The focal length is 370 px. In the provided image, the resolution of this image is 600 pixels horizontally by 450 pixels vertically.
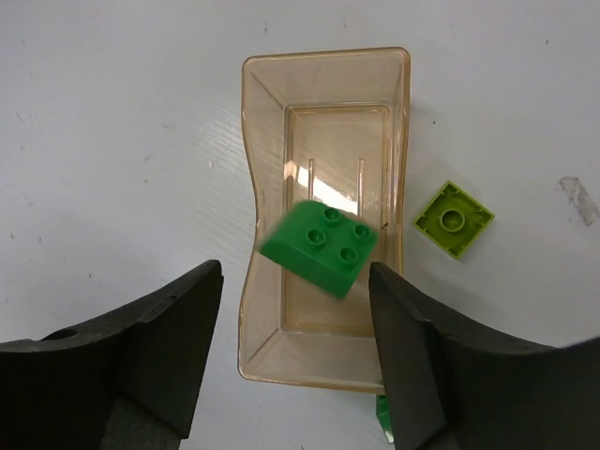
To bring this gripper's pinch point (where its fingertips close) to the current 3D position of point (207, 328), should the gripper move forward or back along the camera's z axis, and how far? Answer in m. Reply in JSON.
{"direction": "back", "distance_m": 0.018}

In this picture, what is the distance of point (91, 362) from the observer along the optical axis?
0.205ft

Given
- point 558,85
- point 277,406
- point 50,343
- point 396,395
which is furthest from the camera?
point 277,406

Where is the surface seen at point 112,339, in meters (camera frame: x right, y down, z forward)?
(-0.038, 0.023, 0.071)

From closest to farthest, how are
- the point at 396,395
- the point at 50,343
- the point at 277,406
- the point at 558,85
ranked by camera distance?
1. the point at 50,343
2. the point at 396,395
3. the point at 558,85
4. the point at 277,406

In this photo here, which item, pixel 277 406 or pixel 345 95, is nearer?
pixel 345 95

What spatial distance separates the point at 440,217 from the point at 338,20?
0.140 metres

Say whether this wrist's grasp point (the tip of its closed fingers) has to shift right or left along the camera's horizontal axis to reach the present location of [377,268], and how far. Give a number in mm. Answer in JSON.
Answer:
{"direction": "right", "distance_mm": 32}

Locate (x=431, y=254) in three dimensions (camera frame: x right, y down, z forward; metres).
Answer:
(0.075, 0.020, 0.225)

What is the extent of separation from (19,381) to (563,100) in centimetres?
26.2

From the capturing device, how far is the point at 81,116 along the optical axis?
0.888ft

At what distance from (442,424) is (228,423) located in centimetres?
22.4

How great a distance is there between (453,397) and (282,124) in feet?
0.648

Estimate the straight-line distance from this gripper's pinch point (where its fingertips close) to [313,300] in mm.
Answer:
95

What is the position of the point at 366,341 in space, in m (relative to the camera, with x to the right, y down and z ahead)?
(0.036, 0.075, 0.230)

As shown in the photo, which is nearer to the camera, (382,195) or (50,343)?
(50,343)

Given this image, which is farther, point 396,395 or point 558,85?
point 558,85

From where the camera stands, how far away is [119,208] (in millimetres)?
265

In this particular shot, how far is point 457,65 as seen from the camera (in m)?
0.220

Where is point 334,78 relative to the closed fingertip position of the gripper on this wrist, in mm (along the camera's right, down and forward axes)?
(19, -94, 41)

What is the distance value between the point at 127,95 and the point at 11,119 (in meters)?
0.102

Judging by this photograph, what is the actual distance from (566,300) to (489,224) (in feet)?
0.200

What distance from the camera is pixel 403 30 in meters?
0.225

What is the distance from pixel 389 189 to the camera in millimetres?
228

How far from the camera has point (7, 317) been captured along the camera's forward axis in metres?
0.286

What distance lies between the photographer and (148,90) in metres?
0.260

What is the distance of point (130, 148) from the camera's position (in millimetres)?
263
